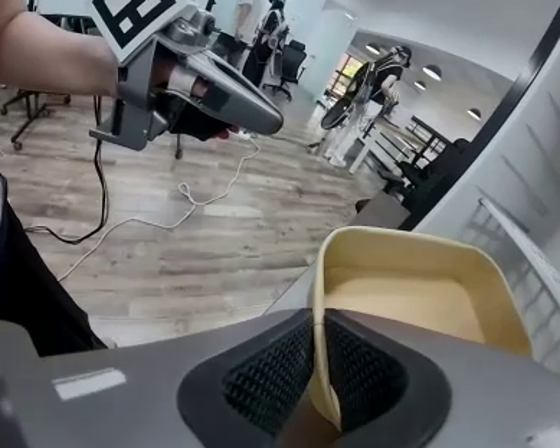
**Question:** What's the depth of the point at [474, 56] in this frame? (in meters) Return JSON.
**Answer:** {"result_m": 1.641}

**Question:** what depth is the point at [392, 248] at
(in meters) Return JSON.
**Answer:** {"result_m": 0.138}

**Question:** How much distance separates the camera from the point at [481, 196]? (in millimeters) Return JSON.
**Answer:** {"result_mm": 169}

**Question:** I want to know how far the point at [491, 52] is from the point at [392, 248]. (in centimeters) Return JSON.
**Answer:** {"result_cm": 357.1}

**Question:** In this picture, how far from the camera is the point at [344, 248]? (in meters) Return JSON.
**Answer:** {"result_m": 0.137}

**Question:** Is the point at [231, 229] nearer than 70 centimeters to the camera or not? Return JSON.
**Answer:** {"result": false}

